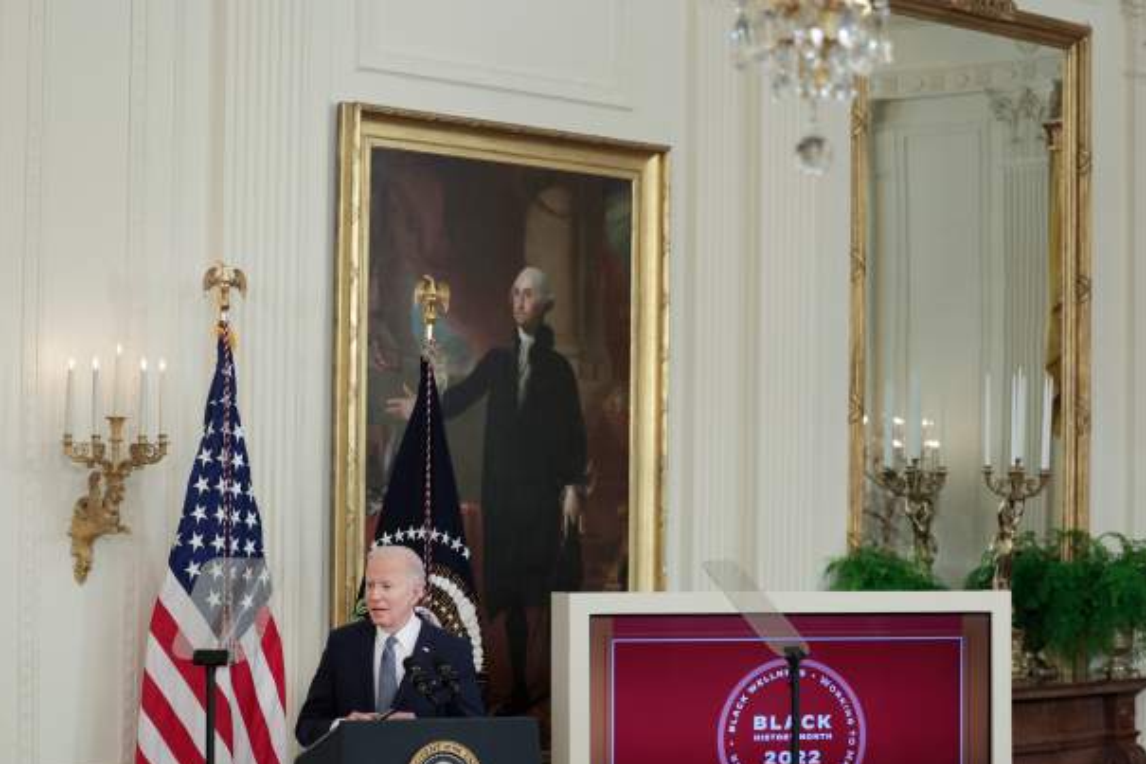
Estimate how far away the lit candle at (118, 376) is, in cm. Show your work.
Edges: (122, 345), (117, 415)
True size ~ 24.9 cm
Size in pixels = sqrt((122 - 117)**2 + (415 - 345)**2) = 70 px
Focal length ~ 1860 px
Distance from the camera = focal length * true size / size in pixels = 1860 * 24.9 / 70 = 661.6 cm
